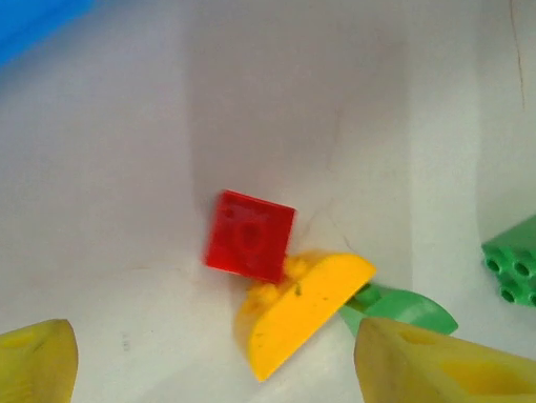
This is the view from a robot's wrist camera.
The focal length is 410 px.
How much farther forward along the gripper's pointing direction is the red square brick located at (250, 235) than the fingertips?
roughly 7.3 centimeters
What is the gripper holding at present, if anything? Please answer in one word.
Nothing
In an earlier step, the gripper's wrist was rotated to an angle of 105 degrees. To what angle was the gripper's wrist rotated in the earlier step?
The wrist was rotated to an angle of 105 degrees.
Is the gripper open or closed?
It is open.
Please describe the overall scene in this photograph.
Several colourful toy-like pieces lie on a pale surface, including a red square block, a yellow-orange piece with a curved side, and green pieces towards the right. Two yellow gripper fingers are visible at the lower corners, and part of a blue object appears in the upper left corner.
